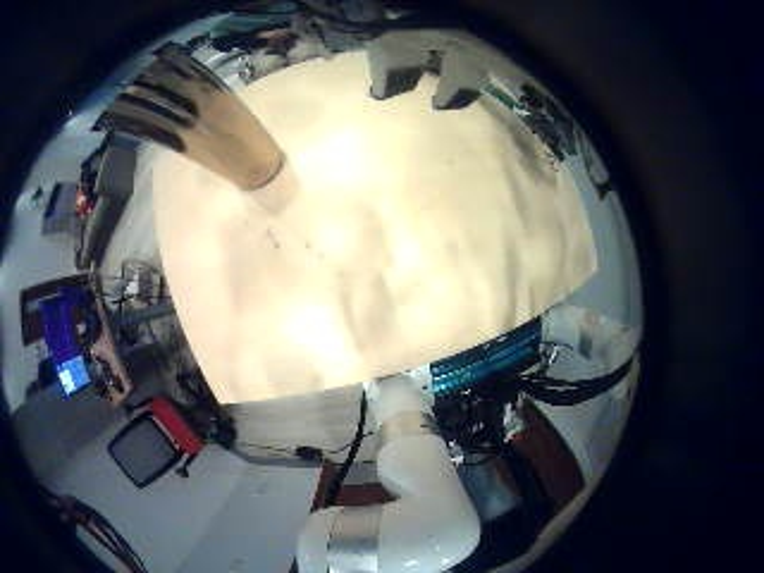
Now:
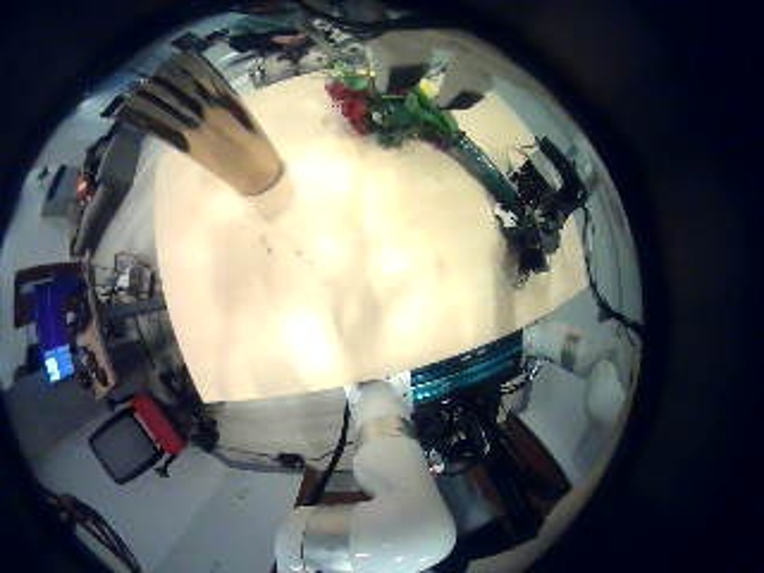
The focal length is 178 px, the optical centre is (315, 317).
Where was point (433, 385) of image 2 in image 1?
[452, 376]
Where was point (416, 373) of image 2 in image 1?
[435, 366]
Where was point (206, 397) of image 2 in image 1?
[221, 398]
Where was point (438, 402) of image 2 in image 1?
[457, 393]
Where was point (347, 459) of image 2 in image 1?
[364, 453]
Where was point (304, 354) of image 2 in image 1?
[318, 350]
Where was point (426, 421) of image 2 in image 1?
[445, 412]
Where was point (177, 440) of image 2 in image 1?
[196, 440]
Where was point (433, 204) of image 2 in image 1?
[443, 187]
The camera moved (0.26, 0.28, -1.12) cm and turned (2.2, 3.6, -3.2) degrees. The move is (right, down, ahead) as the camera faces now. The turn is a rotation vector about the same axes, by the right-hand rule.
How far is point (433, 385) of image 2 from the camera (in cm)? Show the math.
In image 1: (452, 376)
Lens distortion: too large to triangulate
Depth by eye ~ 33.6 cm
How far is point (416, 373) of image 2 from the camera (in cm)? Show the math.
In image 1: (435, 366)
Lens distortion: too large to triangulate
Depth by eye ~ 34.1 cm
